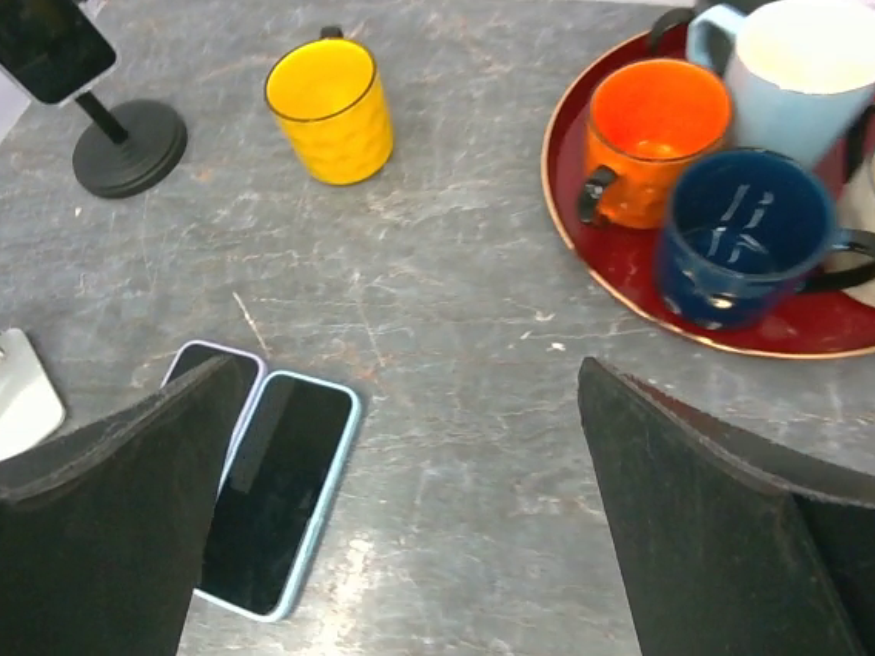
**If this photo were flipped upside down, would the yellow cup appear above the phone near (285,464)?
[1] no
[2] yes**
1

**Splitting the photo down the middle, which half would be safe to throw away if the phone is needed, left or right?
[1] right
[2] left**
1

